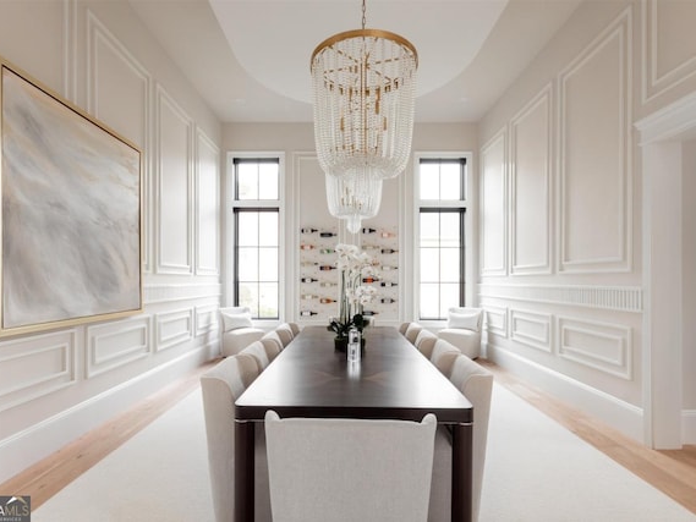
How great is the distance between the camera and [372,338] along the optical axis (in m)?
3.16

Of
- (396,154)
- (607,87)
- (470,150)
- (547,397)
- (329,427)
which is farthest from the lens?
(470,150)

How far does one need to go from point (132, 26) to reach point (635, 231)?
450cm

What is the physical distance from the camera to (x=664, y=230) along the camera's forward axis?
295 cm

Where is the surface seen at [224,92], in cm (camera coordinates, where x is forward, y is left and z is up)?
(565, 161, 219)

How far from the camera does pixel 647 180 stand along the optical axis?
118 inches

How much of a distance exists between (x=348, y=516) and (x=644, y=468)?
7.46ft

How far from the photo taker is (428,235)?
22.4 feet

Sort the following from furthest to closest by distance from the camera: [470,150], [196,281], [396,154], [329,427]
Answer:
[470,150]
[196,281]
[396,154]
[329,427]

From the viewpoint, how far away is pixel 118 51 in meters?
3.64

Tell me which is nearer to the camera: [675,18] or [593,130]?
[675,18]

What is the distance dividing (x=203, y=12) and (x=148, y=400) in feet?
11.7

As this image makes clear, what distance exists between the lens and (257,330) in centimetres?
603

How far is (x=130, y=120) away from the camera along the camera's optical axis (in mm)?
3866

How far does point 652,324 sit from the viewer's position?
9.61 feet

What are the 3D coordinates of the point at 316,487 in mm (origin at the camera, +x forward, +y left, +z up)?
(1241, 91, -645)

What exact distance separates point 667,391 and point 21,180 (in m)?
4.22

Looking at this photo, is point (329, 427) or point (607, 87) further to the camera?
point (607, 87)

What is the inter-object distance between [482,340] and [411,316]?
109 centimetres

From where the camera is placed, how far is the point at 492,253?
6.11 meters

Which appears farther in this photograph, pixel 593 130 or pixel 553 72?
pixel 553 72

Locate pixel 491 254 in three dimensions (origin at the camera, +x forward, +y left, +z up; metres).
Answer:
(6.16, -2.01, 0.08)

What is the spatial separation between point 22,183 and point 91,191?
0.68 metres
